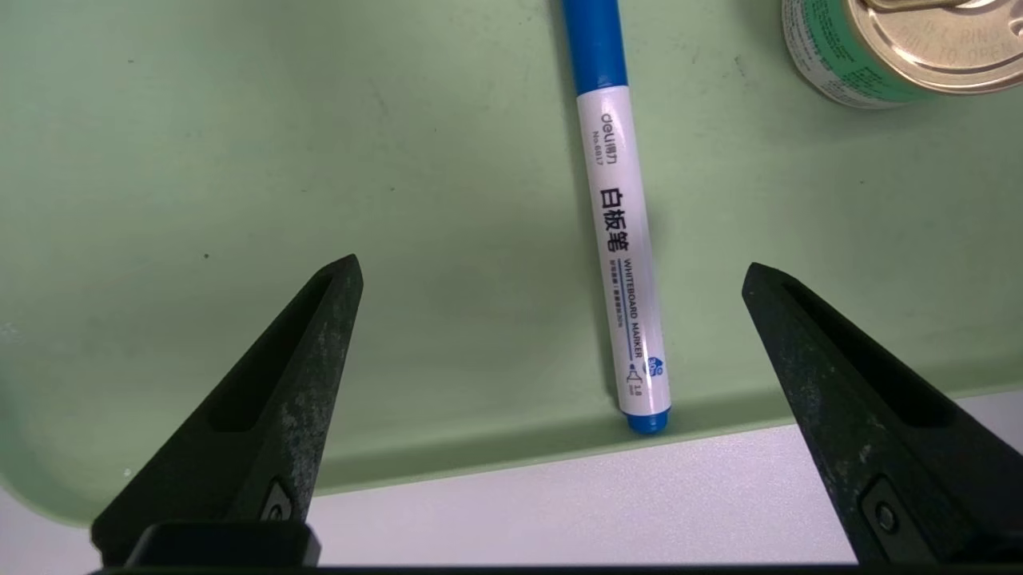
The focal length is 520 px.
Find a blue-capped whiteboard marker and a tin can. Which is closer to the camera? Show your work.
Blue-capped whiteboard marker: at (622, 263), depth ≈ 15.6 cm
Tin can: at (887, 55), depth ≈ 12.4 cm
Comparison: 12.4 < 15.6
Answer: tin can
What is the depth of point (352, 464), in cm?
18.6
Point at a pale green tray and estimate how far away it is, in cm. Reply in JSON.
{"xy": [200, 159], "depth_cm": 16.7}
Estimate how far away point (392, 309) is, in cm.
17.5
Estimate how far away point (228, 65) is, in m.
0.162
